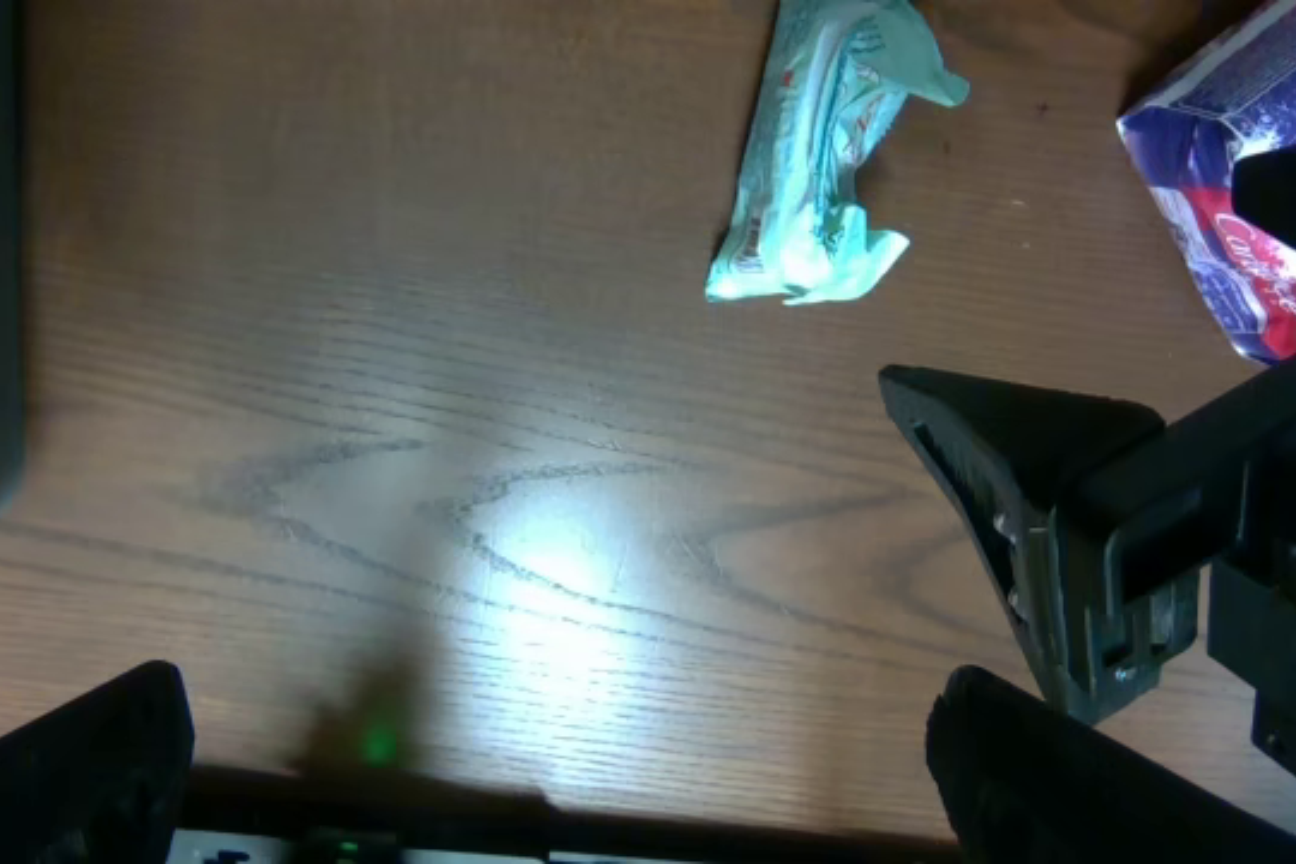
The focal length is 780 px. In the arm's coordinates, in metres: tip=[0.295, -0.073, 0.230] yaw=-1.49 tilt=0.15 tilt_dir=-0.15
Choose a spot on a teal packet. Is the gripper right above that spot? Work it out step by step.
Teal packet: at (855, 58)
Where the gripper would land: (535, 337)
Error right in the image ≈ 0.100 m
Error up in the image ≈ 0.101 m
Image right, in the arm's axes = (cos(yaw), sin(yaw)) = (cos(-1.49), sin(-1.49)) = (0.081, -0.997)
Image up, in the arm's axes = (-sin(yaw), cos(yaw)) = (0.997, 0.081)
Move = error right × image right + error up × image up = 0.100 × (0.081, -0.997) + 0.101 × (0.997, 0.081) = (0.109, -0.092) m
Target = tip + move = (0.295, -0.073) + (0.109, -0.092) = (0.404, -0.165) m
Length of the move = √(0.109² + (-0.092)²) = 0.143 m
Lined up (within 0.02 m)? 0.143 ≥ 0.02, so no
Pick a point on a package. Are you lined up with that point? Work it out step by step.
Package: at (1230, 109)
Where the gripper would land: (535, 337)
Error right in the image ≈ 0.228 m
Error up in the image ≈ 0.089 m
Image right, in the arm's axes = (cos(yaw), sin(yaw)) = (cos(-1.49), sin(-1.49)) = (0.081, -0.997)
Image up, in the arm's axes = (-sin(yaw), cos(yaw)) = (0.997, 0.081)
Move = error right × image right + error up × image up = 0.228 × (0.081, -0.997) + 0.089 × (0.997, 0.081) = (0.107, -0.220) m
Target = tip + move = (0.295, -0.073) + (0.107, -0.220) = (0.402, -0.293) m
Length of the move = √(0.107² + (-0.220)²) = 0.245 m
Lined up (within 0.02 m)? 0.245 ≥ 0.02, so no
